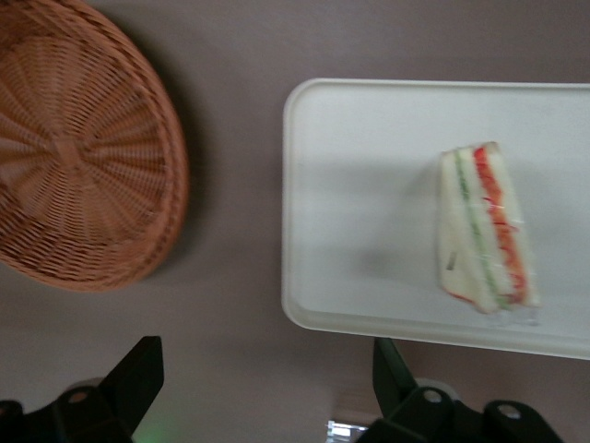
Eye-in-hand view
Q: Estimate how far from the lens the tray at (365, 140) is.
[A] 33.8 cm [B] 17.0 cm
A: [A]
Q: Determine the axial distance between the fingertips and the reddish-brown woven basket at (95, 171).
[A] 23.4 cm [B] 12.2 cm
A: [A]
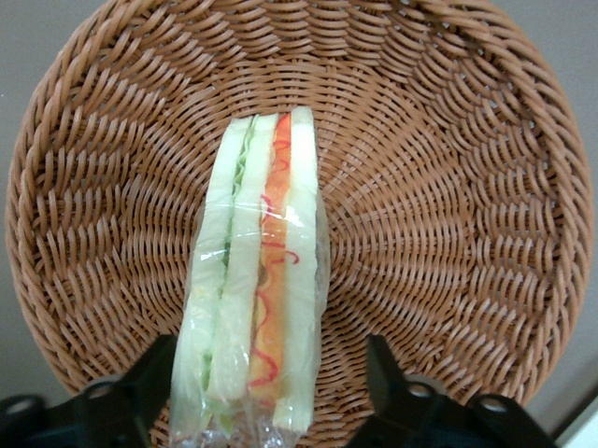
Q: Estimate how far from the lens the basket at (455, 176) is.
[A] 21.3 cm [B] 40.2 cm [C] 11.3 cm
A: [A]
